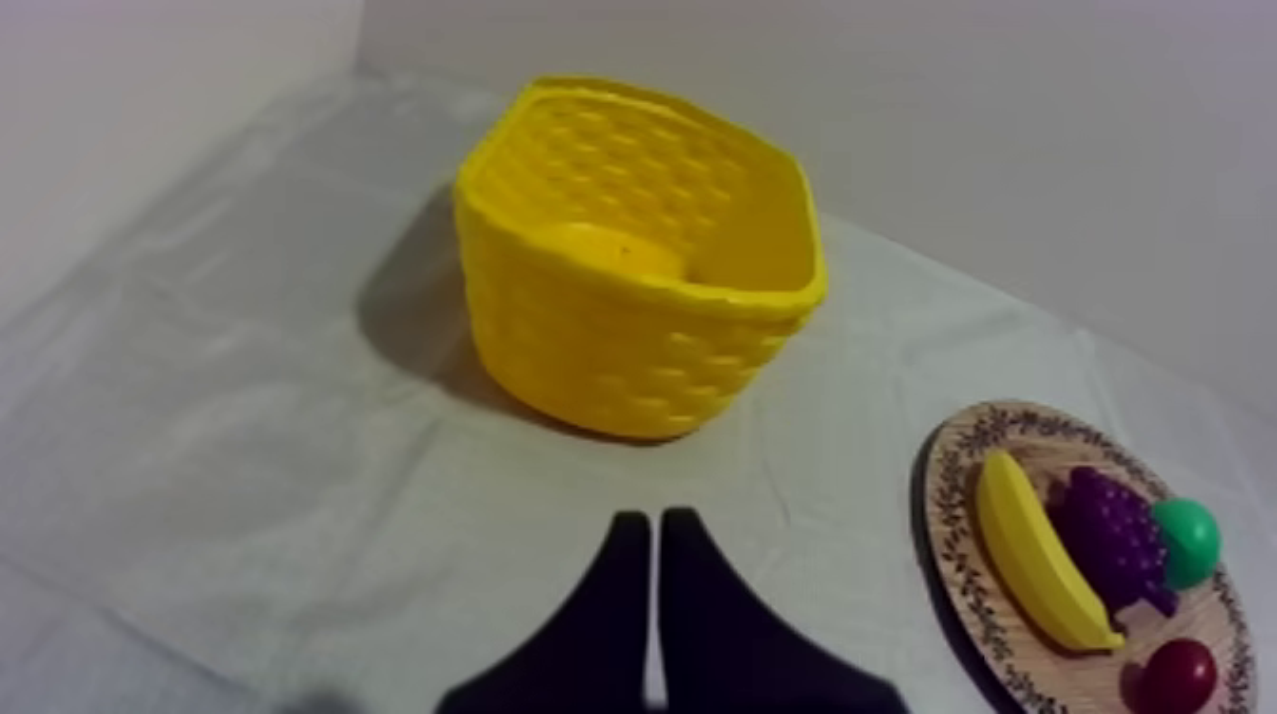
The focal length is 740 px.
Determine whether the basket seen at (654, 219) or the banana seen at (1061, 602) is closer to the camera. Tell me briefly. Looks like the banana.
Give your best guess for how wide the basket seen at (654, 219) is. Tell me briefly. roughly 17.7 centimeters
